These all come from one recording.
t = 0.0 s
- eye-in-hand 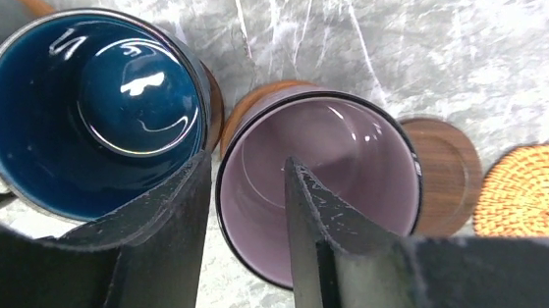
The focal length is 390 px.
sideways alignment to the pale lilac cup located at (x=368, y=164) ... 0.06 m to the right
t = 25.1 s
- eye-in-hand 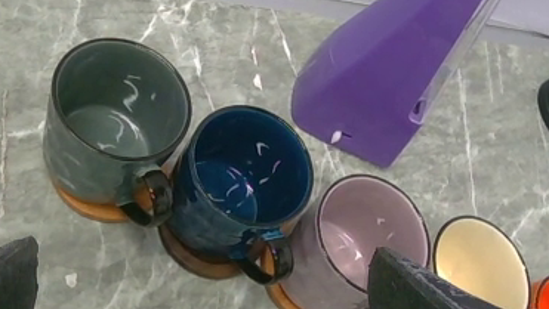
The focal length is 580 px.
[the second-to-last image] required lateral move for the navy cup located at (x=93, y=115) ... left
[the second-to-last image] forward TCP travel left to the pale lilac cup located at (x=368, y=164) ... 0.04 m
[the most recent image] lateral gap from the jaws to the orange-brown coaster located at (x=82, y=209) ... 0.10 m to the left
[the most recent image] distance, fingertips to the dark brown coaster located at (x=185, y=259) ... 0.29 m
